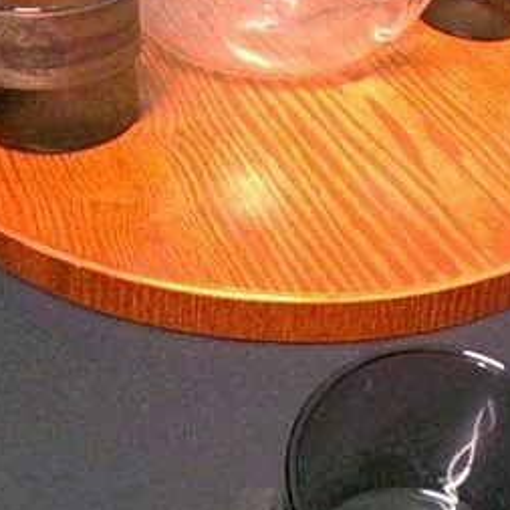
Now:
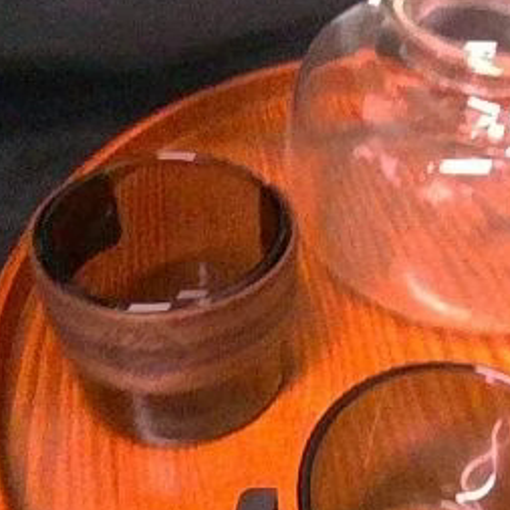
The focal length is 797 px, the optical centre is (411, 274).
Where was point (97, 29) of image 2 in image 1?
out of view
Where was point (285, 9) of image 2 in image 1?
out of view
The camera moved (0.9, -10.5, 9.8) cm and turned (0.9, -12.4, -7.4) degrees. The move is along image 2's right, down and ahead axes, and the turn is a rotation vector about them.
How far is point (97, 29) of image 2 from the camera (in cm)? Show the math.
Match in image 1: out of view, so can't triangulate
Depth: about 41.9 cm
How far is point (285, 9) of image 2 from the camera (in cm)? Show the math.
Match in image 1: out of view, so can't triangulate
Depth: about 45.3 cm
